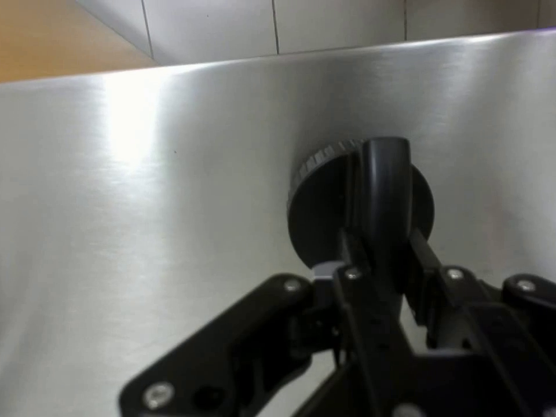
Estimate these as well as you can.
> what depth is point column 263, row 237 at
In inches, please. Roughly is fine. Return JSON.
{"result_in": 9}
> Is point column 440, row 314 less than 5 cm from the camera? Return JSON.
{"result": false}
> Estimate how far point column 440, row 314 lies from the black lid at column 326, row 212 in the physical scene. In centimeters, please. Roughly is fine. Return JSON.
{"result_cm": 8}
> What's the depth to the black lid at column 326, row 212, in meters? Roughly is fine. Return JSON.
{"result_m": 0.19}
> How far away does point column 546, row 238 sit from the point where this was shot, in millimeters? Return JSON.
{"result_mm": 220}
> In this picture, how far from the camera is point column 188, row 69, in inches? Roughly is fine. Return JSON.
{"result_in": 8}
